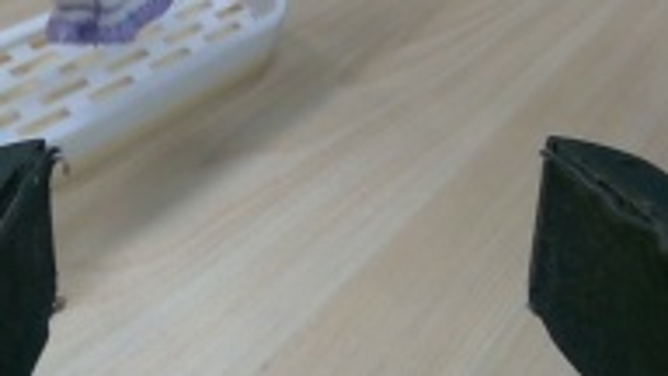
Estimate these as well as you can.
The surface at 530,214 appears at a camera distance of 13 inches.
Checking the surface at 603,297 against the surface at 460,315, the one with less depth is the surface at 603,297.
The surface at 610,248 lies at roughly 3 inches from the camera.
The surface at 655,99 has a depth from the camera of 16 inches.
